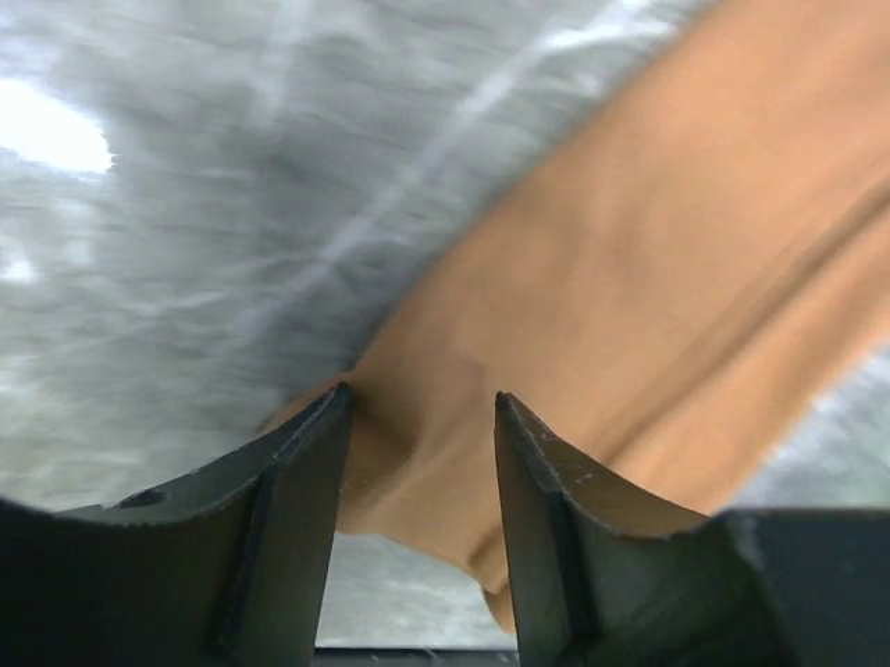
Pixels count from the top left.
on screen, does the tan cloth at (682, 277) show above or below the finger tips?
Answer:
The tan cloth at (682, 277) appears above the finger tips in the image.
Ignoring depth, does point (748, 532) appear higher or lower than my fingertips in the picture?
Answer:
In the picture, point (748, 532) appears lower than the fingertips.
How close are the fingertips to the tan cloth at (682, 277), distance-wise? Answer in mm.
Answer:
Looks like 97 millimetres.
